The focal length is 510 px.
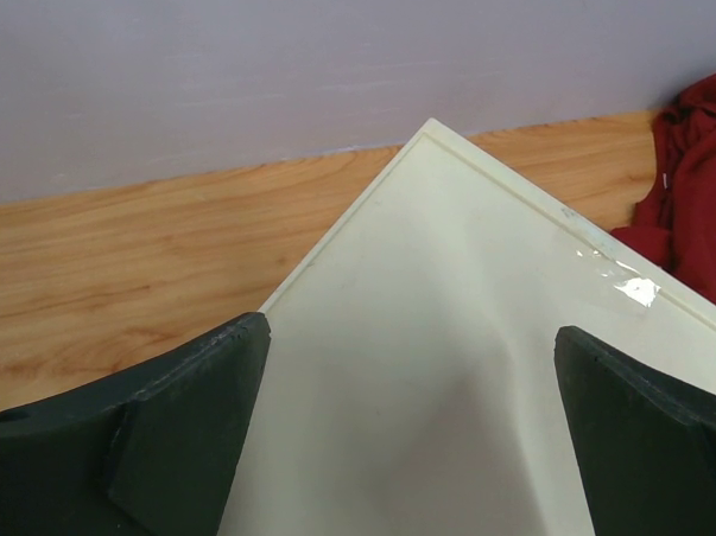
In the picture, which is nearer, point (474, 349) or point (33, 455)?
point (33, 455)

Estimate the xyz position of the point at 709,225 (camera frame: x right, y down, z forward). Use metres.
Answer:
(0.350, -0.042, 0.474)

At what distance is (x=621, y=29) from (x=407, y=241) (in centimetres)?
40.7

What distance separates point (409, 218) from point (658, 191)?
468mm

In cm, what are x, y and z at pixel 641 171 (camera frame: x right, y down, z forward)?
(31.8, -10.9, 54.3)

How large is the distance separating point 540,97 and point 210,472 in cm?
49.3

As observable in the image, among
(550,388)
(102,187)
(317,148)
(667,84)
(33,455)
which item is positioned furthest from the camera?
(667,84)

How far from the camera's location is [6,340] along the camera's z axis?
1.221 ft

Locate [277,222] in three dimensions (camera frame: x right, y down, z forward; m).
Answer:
(-0.067, -0.039, 0.444)

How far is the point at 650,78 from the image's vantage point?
0.531m

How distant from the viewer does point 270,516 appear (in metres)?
0.136

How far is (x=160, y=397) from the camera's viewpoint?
93 mm

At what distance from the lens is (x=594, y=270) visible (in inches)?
6.95

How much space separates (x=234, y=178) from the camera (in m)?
0.456

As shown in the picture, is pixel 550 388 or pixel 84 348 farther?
pixel 84 348

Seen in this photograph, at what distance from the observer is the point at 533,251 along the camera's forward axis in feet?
0.582

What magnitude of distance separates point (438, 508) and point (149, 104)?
0.336m

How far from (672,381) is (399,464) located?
7.8cm

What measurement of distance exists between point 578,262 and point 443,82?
1.009 feet

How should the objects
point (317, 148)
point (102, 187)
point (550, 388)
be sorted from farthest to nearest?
point (317, 148), point (102, 187), point (550, 388)

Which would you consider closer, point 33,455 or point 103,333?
point 33,455

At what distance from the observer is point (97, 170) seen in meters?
0.412

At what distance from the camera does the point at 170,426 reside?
9.7 centimetres
